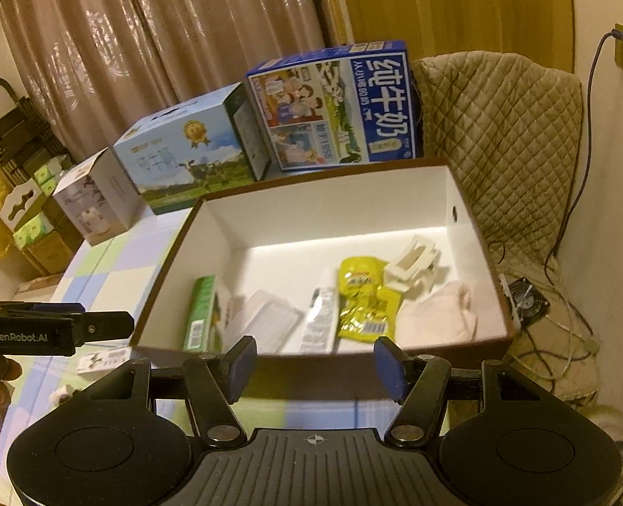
Q: Could you tell me how far apart the quilted chair @ (503, 145) and the white tube @ (322, 317) really are? Measure in mm.
A: Around 524 millimetres
Q: how far away is the light-blue milk box @ (189, 154) from the camera in this shot
Measure in mm.
A: Around 548 millimetres
Q: What is the depth value of the white tube @ (322, 317)? Measure in mm.
A: Around 359 millimetres
Q: Between the blue milk box @ (337, 108) and the white plastic clip @ (414, 266), what's the distance? Measure in mm.
A: Around 315 millimetres
Q: What is the distance between the camera and the blue milk box @ (337, 108)? Measure in mm.
A: Around 506 millimetres
Q: What's the distance to the small packet @ (102, 359) from the camera position? Measure in mm.
A: Around 381 millimetres
Q: In terms of distance from the camera, by what margin does the quilted chair @ (503, 145) exceed the white plastic clip @ (414, 266)? Measure in mm.
A: Around 180 millimetres
